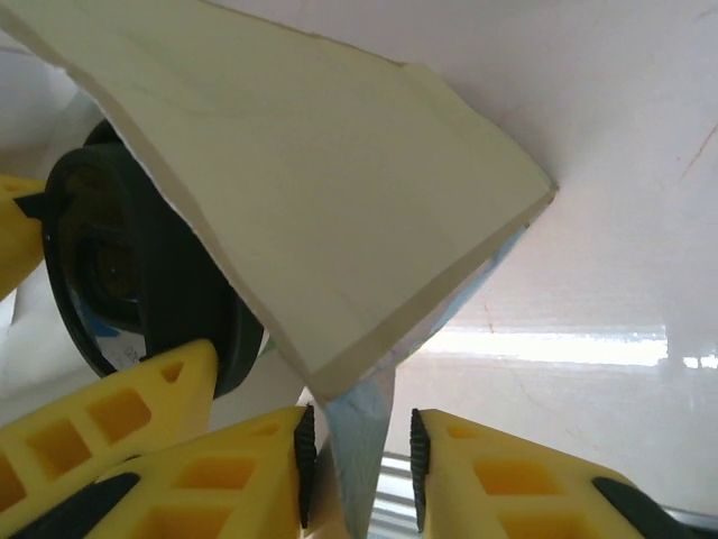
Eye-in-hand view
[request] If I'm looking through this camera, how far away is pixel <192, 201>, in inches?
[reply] It's about 3.4 inches away.
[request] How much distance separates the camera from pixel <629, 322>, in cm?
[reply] Pixel <629, 322> sits about 27.0 centimeters away.
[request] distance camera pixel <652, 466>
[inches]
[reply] 11.3 inches or so.
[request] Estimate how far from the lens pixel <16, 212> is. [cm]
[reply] Pixel <16, 212> sits about 12.8 centimeters away.
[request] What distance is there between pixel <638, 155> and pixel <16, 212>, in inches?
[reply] It comes to 11.4 inches.
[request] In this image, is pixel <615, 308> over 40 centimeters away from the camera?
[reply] no
